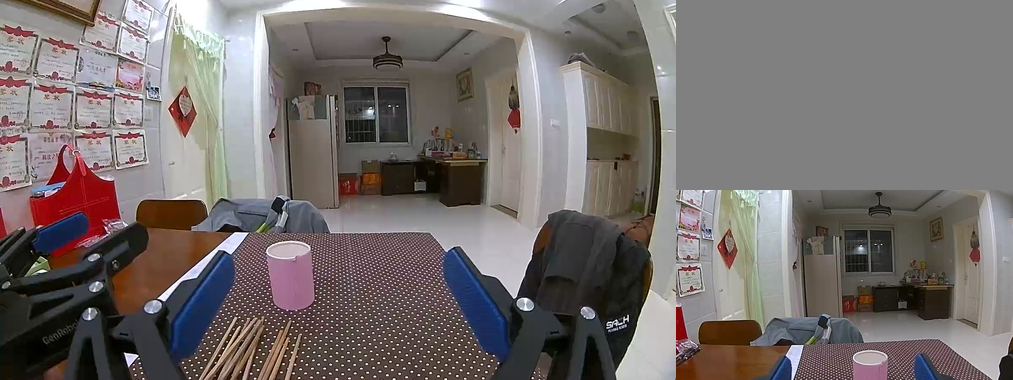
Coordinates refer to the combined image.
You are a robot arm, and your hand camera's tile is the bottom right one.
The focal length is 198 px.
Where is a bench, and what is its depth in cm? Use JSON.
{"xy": [690, 379], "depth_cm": 45.3}
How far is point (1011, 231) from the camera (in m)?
2.420
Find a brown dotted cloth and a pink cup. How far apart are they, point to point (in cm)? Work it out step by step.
Brown dotted cloth: at (948, 362), depth ~ 59.2 cm
Pink cup: at (870, 377), depth ~ 41.1 cm
Gap across the image ~ 28.8 cm
Depth gap = 59.2 - 41.1 = 18.1 cm
Straight-line distance = sqrt(gap across the image**2 + depth gap**2) = sqrt(28.8**2 + 18.1**2) = 34.0 cm
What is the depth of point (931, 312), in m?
3.850
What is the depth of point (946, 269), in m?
4.039
